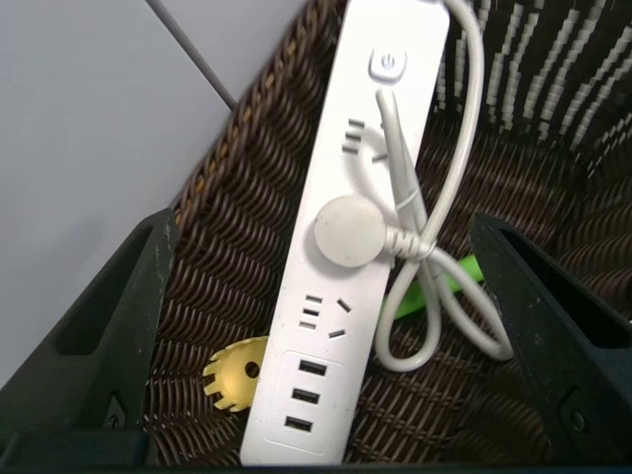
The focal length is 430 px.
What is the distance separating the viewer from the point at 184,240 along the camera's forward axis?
0.195 metres

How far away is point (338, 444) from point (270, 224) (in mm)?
118

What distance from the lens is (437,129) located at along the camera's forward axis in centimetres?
28.3

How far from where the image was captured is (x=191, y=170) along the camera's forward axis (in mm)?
202

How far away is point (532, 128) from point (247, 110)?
167 millimetres

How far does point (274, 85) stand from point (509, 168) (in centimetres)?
15.1

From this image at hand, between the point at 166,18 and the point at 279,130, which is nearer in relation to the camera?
the point at 166,18

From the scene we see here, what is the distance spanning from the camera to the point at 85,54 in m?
0.140

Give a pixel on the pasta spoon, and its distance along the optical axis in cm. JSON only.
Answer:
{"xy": [231, 381], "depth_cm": 24.8}

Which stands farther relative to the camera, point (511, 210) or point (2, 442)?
point (511, 210)

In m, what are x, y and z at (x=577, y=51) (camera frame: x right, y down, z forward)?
(0.123, -0.088, 0.207)

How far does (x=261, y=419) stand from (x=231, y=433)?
55 millimetres

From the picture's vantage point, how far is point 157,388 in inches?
8.42

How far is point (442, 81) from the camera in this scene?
25.5 cm

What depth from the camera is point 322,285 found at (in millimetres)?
195

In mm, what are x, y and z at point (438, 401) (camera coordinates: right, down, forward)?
(65, 88, 231)

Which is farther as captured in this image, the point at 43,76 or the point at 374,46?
the point at 374,46

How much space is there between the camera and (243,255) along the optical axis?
0.232 meters
